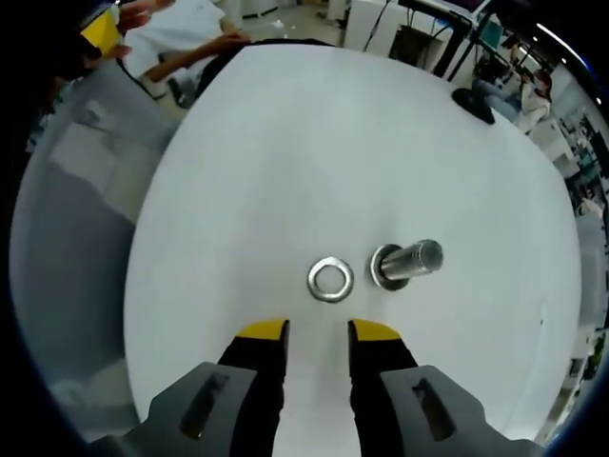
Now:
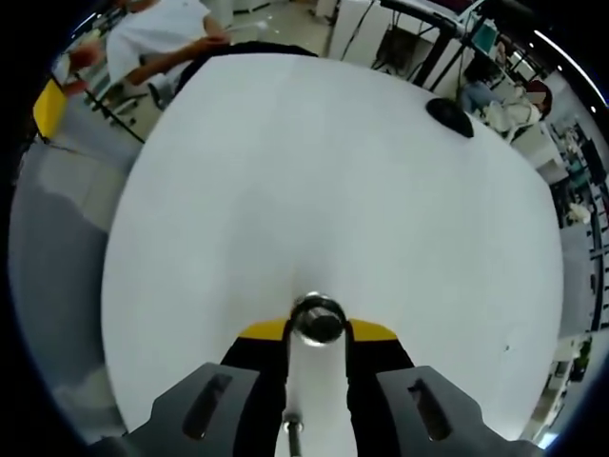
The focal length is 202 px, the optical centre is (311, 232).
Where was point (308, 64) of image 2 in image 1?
[340, 56]
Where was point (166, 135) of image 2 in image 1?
[207, 112]
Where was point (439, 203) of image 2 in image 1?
[475, 178]
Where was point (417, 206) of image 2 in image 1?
[458, 179]
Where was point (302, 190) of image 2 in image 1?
[361, 159]
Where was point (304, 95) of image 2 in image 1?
[345, 81]
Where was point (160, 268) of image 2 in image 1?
[208, 239]
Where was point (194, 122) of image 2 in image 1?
[239, 100]
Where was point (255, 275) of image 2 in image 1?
[324, 239]
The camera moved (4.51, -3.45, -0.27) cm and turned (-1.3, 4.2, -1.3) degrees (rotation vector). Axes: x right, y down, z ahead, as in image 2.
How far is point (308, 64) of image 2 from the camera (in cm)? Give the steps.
In image 1: (340, 56)
Lens distortion: too large to triangulate
Depth: about 25.1 cm
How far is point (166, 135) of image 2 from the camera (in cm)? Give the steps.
In image 1: (207, 112)
Lens distortion: too large to triangulate
Depth: about 18.7 cm
